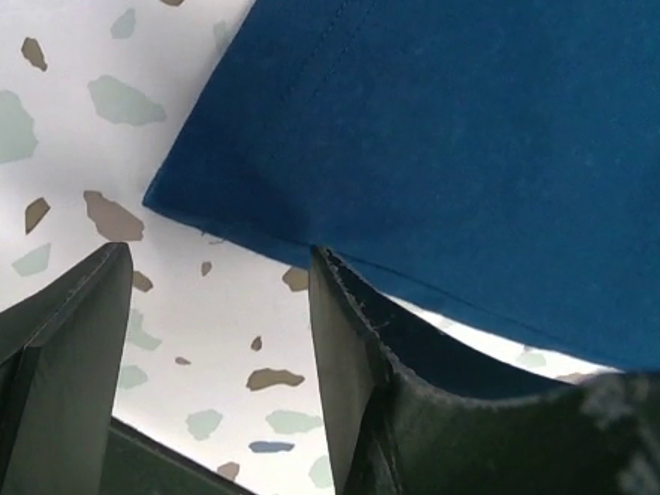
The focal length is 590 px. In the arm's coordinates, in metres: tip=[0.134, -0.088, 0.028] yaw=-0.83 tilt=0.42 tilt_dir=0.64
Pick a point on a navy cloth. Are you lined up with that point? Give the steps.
Navy cloth: at (460, 94)
Going straight down, the gripper lands at: (216, 216)
Offset right in the picture ~ 0.066 m
Offset up in the picture ~ 0.036 m
Picture right, in the arm's axes = (cos(yaw), sin(yaw)) = (cos(-0.83), sin(-0.83)) = (0.675, -0.738)
Picture up, in the arm's axes = (-sin(yaw), cos(yaw)) = (0.738, 0.675)
Move = offset right * picture right + offset up * picture up = 0.066 * (0.675, -0.738) + 0.036 * (0.738, 0.675) = (0.071, -0.024) m
New position = tip + move = (0.134, -0.088) + (0.071, -0.024) = (0.205, -0.112) m
Length of the move = sqrt(0.071**2 + (-0.024)**2) = 0.075 m
Lined up (within 0.02 m)? 0.075 >= 0.02, so no
